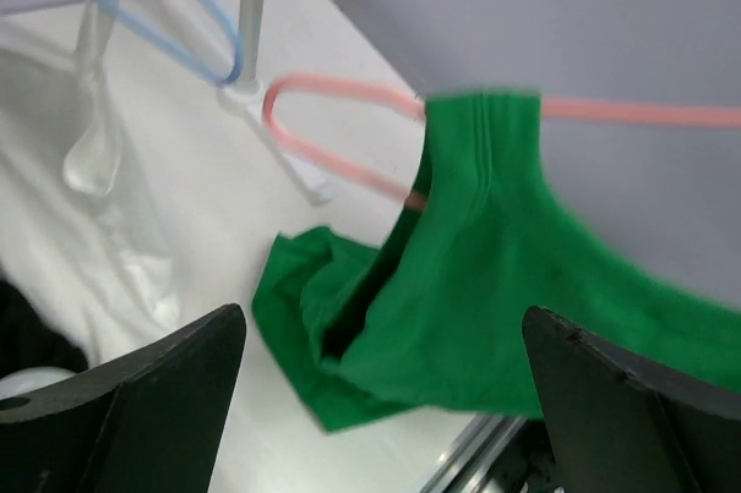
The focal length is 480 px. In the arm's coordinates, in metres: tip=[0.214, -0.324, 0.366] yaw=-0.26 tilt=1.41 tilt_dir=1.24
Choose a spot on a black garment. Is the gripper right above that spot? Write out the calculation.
Black garment: at (31, 344)
Spot straight below the gripper: (243, 462)
Error right in the picture ≈ -0.177 m
Error up in the picture ≈ 0.066 m
Picture right, in the arm's axes = (cos(yaw), sin(yaw)) = (cos(-0.26), sin(-0.26)) = (0.966, -0.257)
Picture up, in the arm's axes = (-sin(yaw), cos(yaw)) = (0.257, 0.966)
Move = error right · picture right + error up · picture up = -0.177 · (0.966, -0.257) + 0.066 · (0.257, 0.966) = (-0.154, 0.109) m
Goal = tip + move = (0.214, -0.324) + (-0.154, 0.109) = (0.060, -0.215) m
Distance to move = √((-0.154)² + 0.109²) = 0.189 m
Lined up (within 0.02 m)? 0.189 ≥ 0.02, so no
